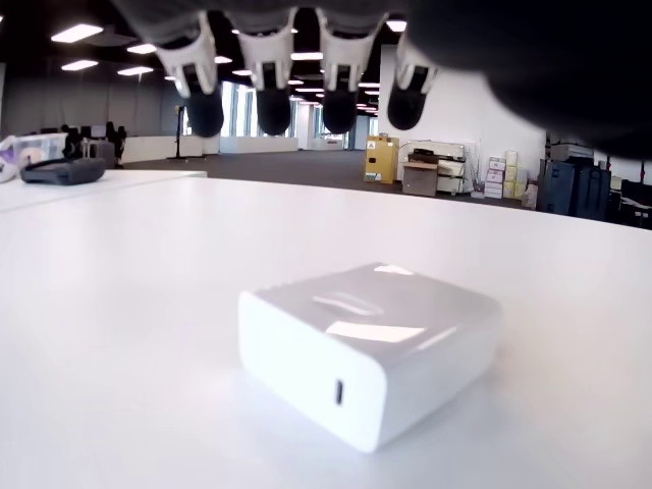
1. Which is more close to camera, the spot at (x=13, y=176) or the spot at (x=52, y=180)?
spot at (x=52, y=180)
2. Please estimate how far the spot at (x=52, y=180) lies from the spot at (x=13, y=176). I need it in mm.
218
